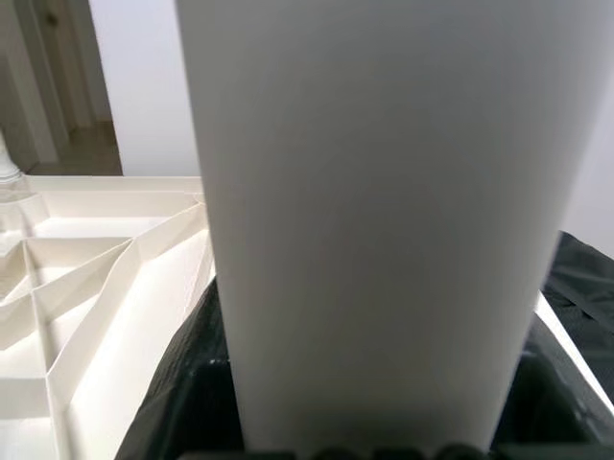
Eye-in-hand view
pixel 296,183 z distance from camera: 4.7 cm
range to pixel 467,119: 4.2 cm
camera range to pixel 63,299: 32.8 cm
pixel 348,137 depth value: 4.4 cm
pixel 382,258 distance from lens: 5.0 cm
